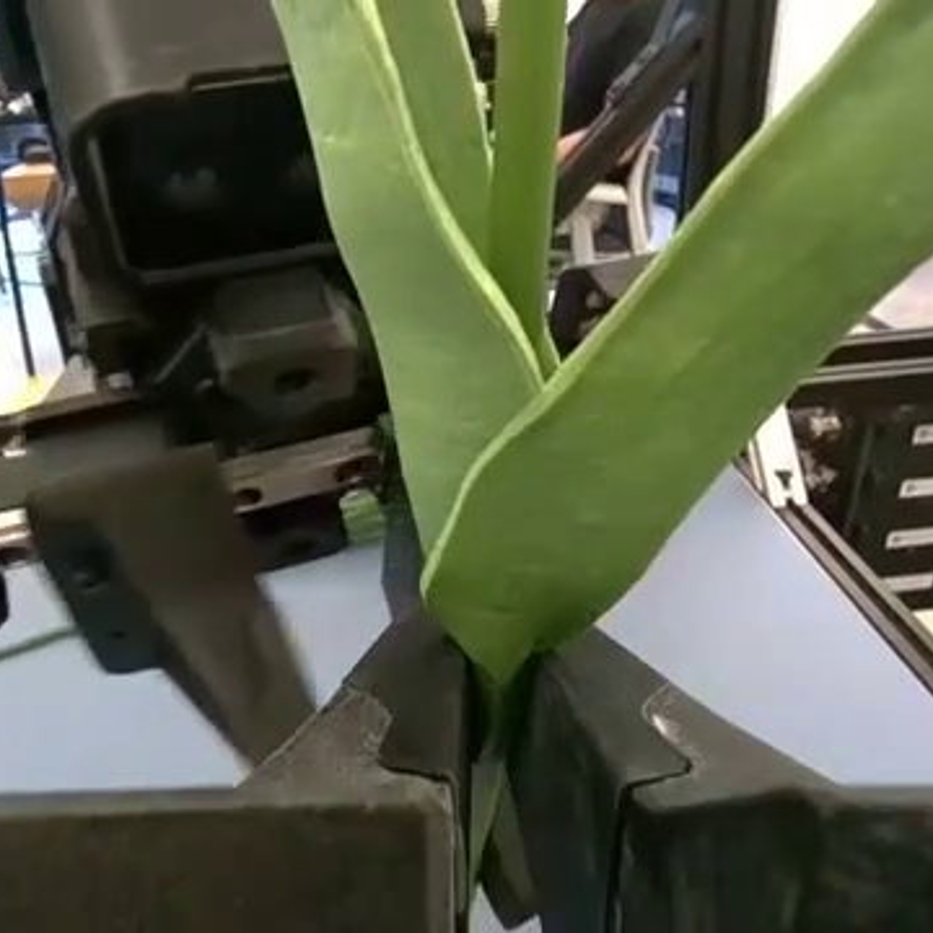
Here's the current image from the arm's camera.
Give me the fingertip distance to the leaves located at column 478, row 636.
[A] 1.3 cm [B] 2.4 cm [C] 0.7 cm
B
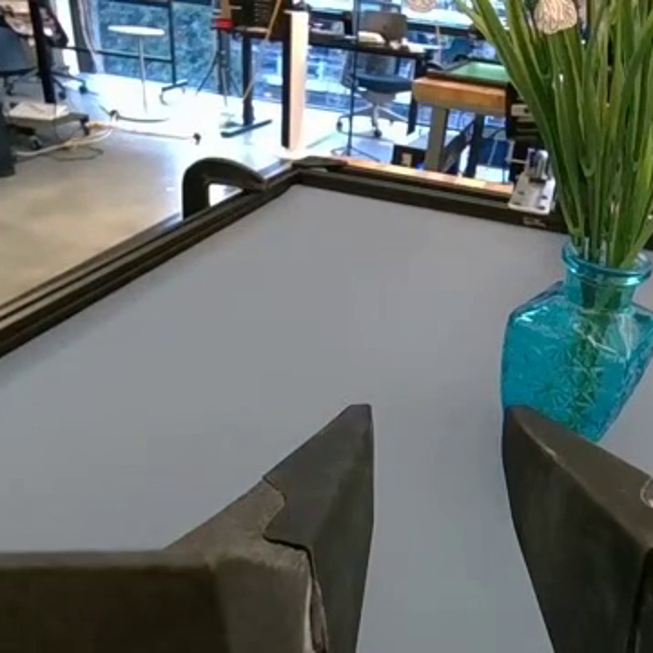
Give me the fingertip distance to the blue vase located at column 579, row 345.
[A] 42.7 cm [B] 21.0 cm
B
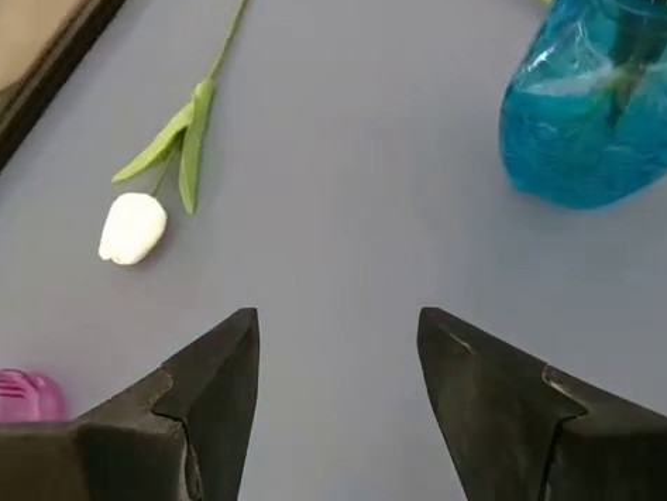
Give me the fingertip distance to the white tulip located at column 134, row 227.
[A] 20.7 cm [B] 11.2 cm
A
